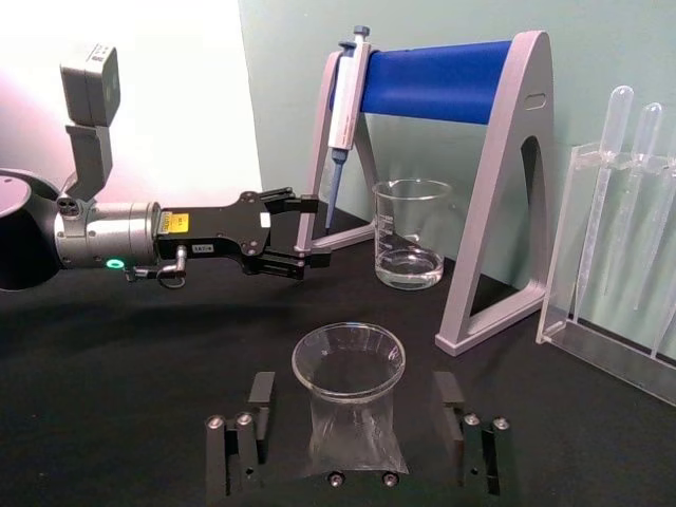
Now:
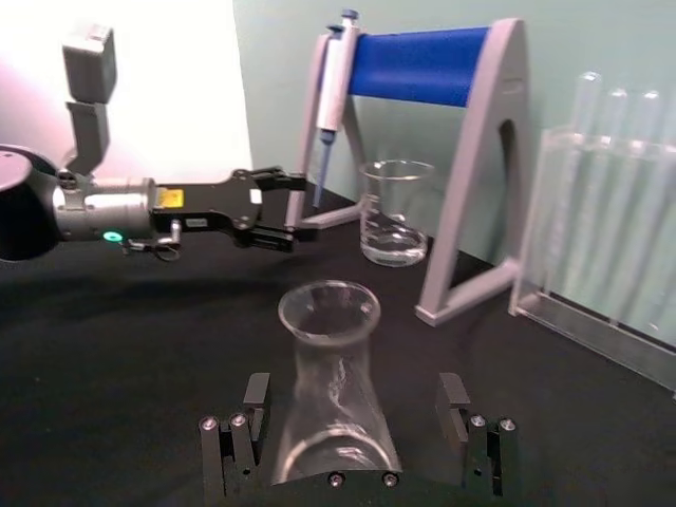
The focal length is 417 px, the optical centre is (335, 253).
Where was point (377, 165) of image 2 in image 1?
[390, 184]
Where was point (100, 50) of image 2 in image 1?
[101, 71]
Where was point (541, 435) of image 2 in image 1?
[582, 485]
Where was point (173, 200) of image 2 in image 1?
[179, 224]
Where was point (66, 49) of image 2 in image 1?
[64, 70]
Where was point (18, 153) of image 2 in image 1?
[17, 178]
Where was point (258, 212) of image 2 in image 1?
[267, 237]
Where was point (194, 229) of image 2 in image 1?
[201, 255]
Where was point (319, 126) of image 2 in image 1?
[330, 145]
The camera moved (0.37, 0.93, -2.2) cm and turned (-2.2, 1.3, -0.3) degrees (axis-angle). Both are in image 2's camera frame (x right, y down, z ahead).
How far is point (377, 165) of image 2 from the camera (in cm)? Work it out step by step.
Match in image 1: (390, 184)
Lens distortion: small
With the camera's turn undone = (390, 184) rotated by (2.2, -1.3, 0.3) degrees = (381, 168)
Disparity in x = 381 − 377 = 4 px, too small to triangulate
Depth by eye ≈ 56.7 cm
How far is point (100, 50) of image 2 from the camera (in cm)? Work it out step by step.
Match in image 1: (101, 71)
Lens distortion: small
With the camera's turn undone = (101, 71) rotated by (2.2, -1.3, 0.3) degrees = (85, 48)
Disparity in x = 85 − 100 = -15 px
Pixels from centre = 85 − 335 = -250 px
Depth = (focal length × move right − pixels from centre × move ahead) / disparity = (417 × 0.37 − (-250) × (-2.2)) / (-15) = (154.29 − 550) / (-15) = -395.71 / (-15) = 26.4 cm
